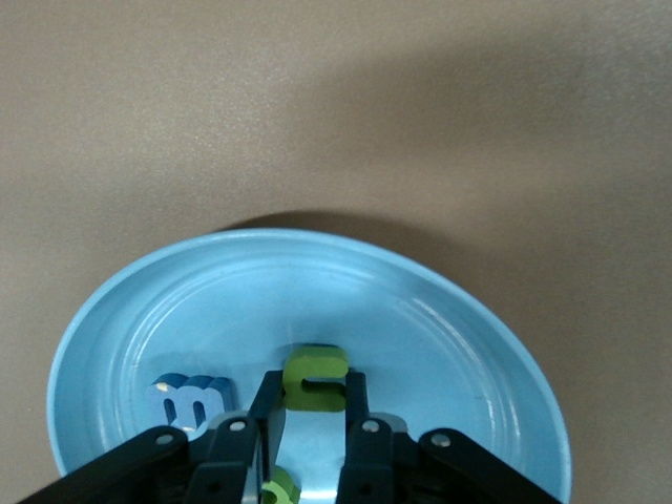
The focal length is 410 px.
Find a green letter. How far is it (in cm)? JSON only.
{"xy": [315, 378], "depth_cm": 15.5}
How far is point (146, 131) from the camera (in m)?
0.146
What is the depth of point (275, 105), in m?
0.138
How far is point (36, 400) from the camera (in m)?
0.196
